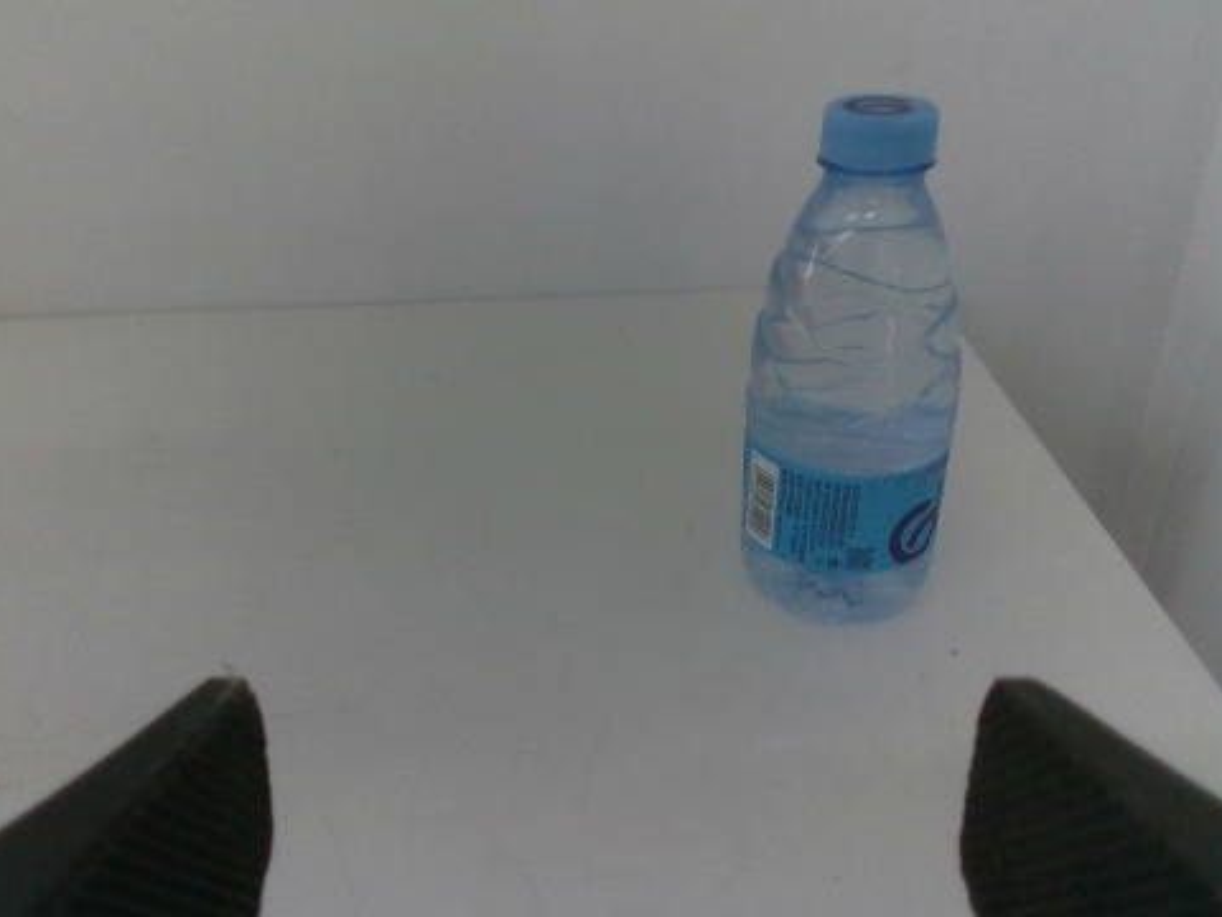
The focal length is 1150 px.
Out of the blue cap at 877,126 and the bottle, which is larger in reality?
the bottle
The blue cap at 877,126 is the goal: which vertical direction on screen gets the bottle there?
up
